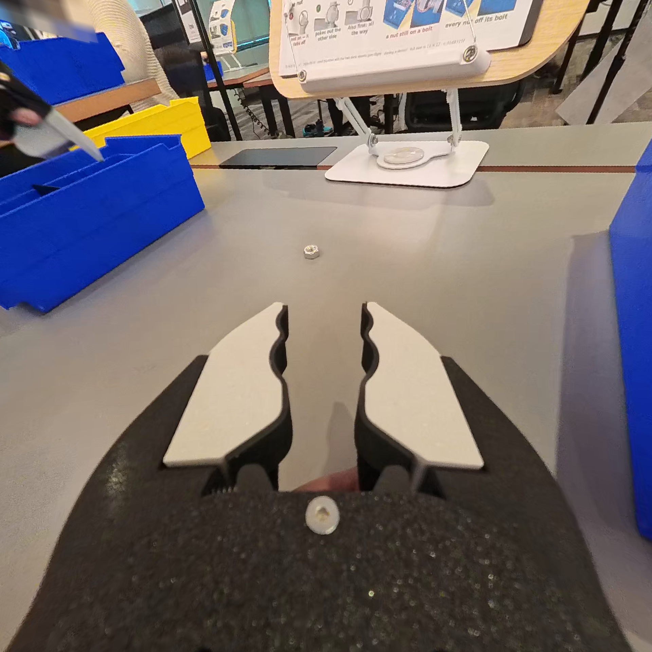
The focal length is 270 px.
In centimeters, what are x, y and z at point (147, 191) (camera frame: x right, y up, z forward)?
(-24.2, 18.2, 37.0)

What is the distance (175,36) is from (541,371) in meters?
1.827

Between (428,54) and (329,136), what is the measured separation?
3.088 metres

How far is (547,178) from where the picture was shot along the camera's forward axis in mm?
339

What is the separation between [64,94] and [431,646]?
3.619 ft

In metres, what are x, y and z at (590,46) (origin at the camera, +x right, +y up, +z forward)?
(3.237, 3.428, 3.350)

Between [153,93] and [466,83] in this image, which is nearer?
[466,83]

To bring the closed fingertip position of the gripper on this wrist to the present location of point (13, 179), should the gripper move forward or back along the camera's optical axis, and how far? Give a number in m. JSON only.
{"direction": "forward", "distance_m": 0.255}

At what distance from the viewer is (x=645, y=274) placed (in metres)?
0.167

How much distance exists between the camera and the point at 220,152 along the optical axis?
2.220ft

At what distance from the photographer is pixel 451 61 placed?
0.256m

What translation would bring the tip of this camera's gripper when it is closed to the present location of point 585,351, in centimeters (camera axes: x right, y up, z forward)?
(17.4, -2.6, 4.0)

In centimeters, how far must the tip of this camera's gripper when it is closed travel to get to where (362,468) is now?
9.6

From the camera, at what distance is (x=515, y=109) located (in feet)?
8.664

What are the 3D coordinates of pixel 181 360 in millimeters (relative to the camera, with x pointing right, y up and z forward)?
(-126, -31, 240)

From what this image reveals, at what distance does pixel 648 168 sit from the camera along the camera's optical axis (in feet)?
0.658

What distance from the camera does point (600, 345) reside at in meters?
0.184

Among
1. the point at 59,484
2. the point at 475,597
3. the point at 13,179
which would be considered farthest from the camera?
the point at 13,179

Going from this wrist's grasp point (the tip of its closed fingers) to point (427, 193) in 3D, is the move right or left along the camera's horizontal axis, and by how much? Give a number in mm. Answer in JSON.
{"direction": "right", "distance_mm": 136}

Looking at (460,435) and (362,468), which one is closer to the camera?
(460,435)

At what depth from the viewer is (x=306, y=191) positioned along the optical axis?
43.6 cm

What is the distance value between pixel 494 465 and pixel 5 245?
1.419 feet

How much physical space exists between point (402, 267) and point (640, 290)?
6.35 inches

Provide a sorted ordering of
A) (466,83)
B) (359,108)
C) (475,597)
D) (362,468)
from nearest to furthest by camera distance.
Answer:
(475,597), (362,468), (466,83), (359,108)

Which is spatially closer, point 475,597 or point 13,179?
point 475,597

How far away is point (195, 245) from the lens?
37.7 centimetres

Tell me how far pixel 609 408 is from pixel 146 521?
22.4 centimetres
